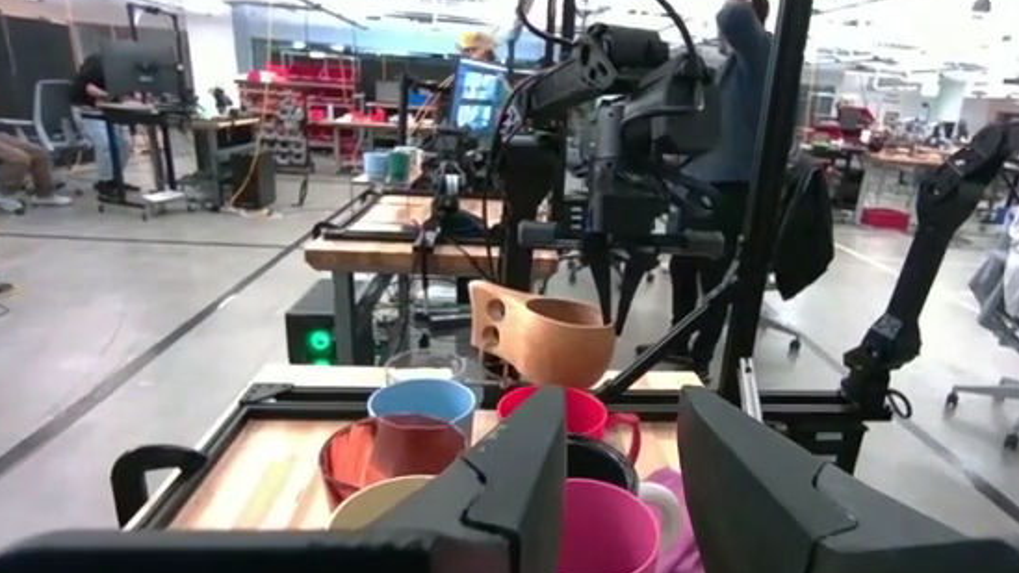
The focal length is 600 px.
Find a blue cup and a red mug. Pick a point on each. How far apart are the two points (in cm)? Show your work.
Blue cup: pixel (435, 397), depth ~ 46.8 cm
Red mug: pixel (587, 416), depth ~ 47.0 cm
Difference in the image plane ~ 11.9 cm
Depth difference = 47.0 - 46.8 = 0.2 cm
Total distance = sqrt(difference in the image plane**2 + depth difference**2) = sqrt(11.9**2 + 0.2**2) = 11.9 cm
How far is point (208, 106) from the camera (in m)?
5.404
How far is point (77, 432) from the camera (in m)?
2.251
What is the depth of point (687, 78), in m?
0.523
